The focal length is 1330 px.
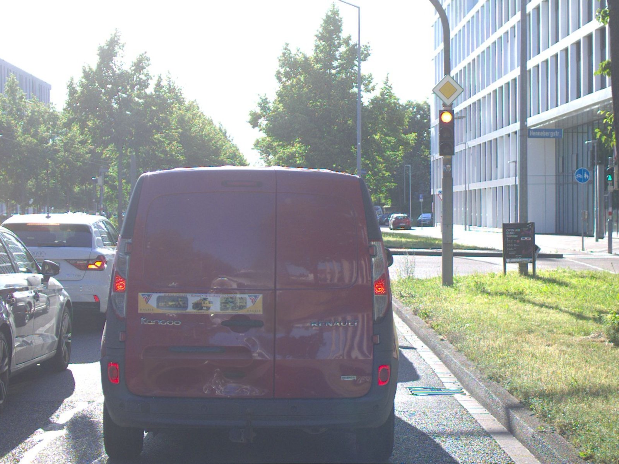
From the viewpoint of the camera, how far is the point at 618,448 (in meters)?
7.73

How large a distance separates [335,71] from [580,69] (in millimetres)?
12557

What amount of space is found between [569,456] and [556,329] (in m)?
7.66

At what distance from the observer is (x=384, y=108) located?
217 feet

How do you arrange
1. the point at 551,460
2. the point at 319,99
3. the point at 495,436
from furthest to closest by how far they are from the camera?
1. the point at 319,99
2. the point at 495,436
3. the point at 551,460

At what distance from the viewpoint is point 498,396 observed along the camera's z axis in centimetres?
1041

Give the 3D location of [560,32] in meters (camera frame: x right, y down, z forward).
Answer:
(14.32, -11.34, 75.63)

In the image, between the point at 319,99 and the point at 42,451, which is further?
the point at 319,99

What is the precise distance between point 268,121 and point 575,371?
193 ft

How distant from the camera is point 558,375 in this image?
11117 mm

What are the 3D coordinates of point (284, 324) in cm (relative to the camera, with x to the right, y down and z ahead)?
(-14, 52, 747)

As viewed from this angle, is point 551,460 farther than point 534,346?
No

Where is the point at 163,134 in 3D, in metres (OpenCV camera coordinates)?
(-7.56, -4.99, 68.44)

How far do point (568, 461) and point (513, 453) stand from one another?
62cm

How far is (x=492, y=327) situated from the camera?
15.6 metres

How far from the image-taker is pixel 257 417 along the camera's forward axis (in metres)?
7.28

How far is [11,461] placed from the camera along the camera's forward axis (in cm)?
806

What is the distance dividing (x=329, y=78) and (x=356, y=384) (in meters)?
59.3

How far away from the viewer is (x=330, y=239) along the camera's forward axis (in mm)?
7495

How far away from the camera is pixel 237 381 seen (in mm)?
7488

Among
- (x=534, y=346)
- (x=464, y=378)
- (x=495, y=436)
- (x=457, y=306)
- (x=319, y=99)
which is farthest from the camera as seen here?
(x=319, y=99)

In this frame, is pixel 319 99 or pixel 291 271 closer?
pixel 291 271

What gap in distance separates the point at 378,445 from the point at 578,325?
9070 millimetres
